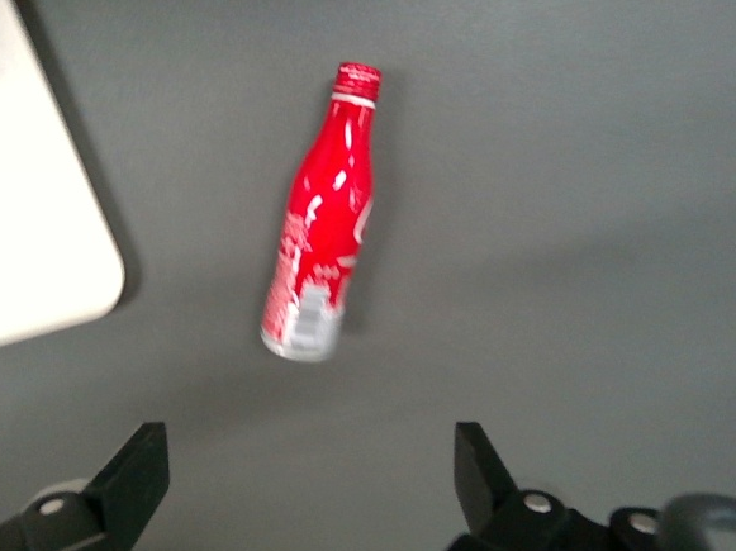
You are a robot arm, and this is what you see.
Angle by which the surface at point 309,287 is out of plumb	84°
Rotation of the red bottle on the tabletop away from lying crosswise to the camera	76°
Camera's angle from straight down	16°
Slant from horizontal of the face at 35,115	2°
